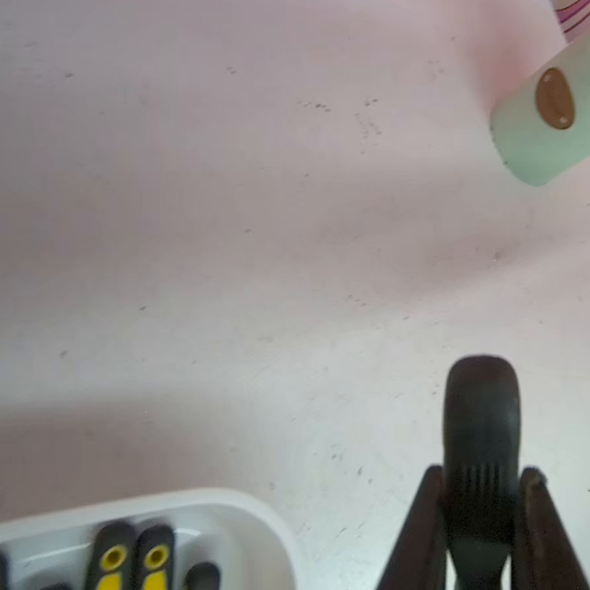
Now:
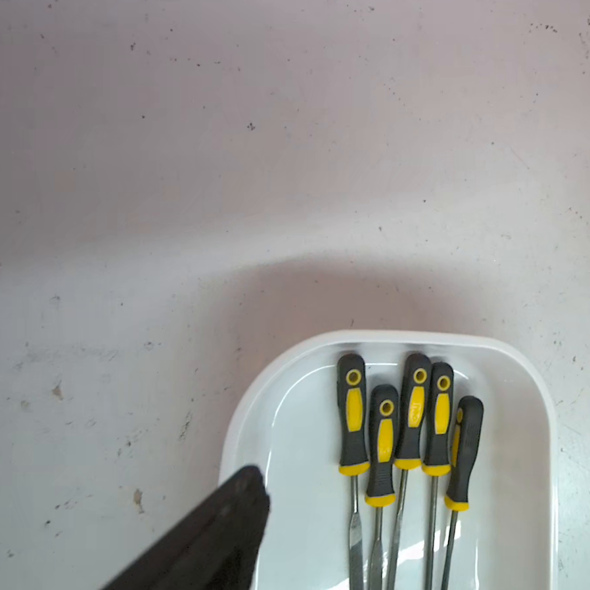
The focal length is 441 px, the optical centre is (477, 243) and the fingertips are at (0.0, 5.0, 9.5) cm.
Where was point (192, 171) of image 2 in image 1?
out of view
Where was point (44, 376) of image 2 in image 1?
out of view
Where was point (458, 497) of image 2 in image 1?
out of view
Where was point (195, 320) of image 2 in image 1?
out of view
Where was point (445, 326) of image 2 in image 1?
[169, 468]
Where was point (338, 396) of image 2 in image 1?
out of view
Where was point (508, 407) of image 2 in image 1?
[257, 566]
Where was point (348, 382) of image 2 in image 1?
out of view
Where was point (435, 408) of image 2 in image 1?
out of view
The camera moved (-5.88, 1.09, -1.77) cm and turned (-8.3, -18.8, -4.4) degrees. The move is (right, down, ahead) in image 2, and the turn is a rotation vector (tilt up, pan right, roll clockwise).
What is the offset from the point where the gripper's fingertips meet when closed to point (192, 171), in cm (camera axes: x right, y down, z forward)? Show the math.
Match in image 1: out of view, so can't triangulate
Depth: about 25.2 cm
Right of the camera: about -16.3 cm
Down from the camera: about -3.8 cm
Offset = (right, down, depth) - fingertips = (-16.3, -3.8, 25.2) - (0.0, 5.0, 9.5) = (-16.3, -8.8, 15.7) cm
Between the fingers? no
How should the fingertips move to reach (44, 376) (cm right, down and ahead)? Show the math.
Match in image 1: out of view, so can't triangulate
Depth: about 21.2 cm
Right of the camera: about -20.9 cm
Down from the camera: about 6.0 cm
Offset = (right, down, depth) - fingertips = (-20.9, 6.0, 21.2) - (0.0, 5.0, 9.5) = (-20.9, 1.0, 11.7) cm
Between the fingers? no
